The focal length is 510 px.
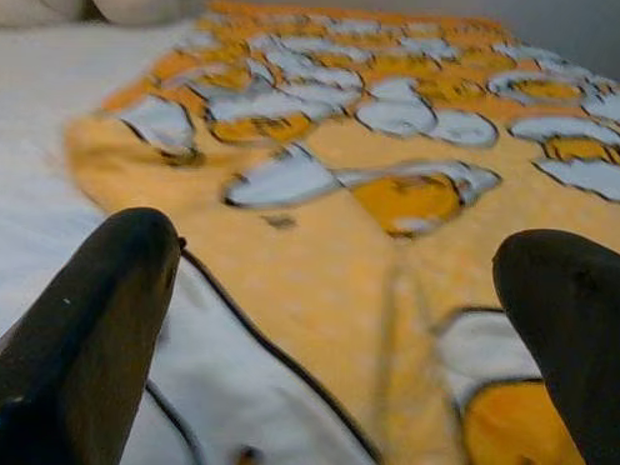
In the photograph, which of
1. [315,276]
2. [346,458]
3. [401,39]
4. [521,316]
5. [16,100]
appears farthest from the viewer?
[401,39]

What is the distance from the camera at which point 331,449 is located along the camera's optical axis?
0.276 meters

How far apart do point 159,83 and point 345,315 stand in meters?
0.586

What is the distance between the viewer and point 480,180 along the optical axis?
51.8cm

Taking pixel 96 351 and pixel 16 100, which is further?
pixel 16 100

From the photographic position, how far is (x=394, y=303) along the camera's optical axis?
32.7cm

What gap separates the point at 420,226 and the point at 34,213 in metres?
0.334

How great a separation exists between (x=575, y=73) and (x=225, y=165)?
0.754 metres

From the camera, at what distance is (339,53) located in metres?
0.991

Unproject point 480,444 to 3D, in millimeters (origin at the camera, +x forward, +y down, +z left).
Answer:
(304, 123, -99)

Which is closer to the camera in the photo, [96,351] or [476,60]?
[96,351]

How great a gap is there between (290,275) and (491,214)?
21.8cm

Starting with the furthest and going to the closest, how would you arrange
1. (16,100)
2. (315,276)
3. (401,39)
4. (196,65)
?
(401,39), (196,65), (16,100), (315,276)

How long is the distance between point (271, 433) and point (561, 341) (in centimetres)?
22.8

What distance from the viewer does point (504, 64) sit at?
0.948m

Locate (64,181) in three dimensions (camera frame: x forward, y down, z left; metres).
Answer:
(0.484, -0.049, 0.238)

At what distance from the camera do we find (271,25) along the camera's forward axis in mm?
1197

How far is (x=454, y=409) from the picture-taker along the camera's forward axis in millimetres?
309

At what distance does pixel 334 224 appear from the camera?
38.7cm

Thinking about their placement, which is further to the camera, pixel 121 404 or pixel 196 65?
pixel 196 65

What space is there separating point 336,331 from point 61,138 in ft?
1.422

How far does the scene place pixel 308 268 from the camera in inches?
13.66

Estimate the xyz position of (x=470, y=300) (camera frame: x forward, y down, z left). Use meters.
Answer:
(0.362, 0.048, -0.112)
